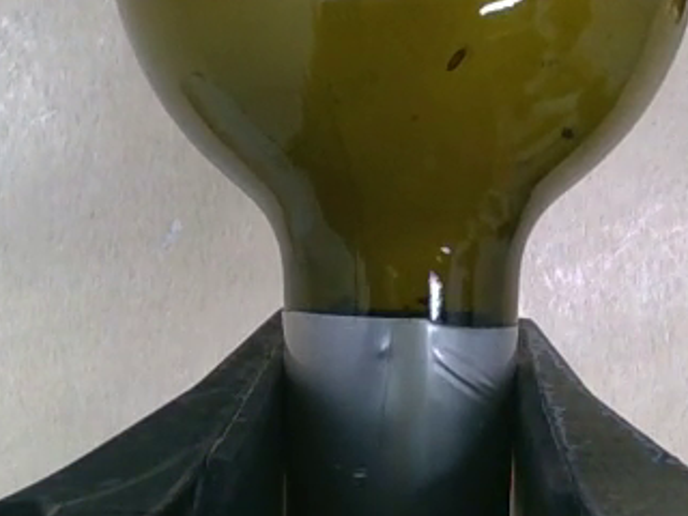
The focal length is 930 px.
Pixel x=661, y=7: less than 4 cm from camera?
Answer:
no
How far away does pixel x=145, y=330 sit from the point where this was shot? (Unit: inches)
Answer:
8.6 in
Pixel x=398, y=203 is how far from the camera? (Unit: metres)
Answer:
0.102 m
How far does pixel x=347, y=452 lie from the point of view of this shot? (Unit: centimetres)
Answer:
10.9 cm
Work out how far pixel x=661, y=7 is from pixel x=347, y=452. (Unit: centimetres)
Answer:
6.3 cm
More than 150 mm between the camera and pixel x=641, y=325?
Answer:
yes
